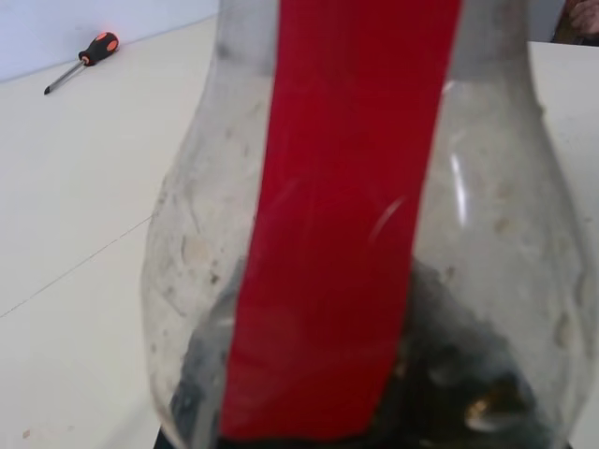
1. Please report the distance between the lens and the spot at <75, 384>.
15.9cm
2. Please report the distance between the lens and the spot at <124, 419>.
14.7cm
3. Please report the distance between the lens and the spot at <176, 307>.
16.2cm
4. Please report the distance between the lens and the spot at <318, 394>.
11.2cm
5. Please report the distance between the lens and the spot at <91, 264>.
21.6cm
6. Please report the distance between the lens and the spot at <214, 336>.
13.3cm
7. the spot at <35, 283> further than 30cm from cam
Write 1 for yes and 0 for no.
0
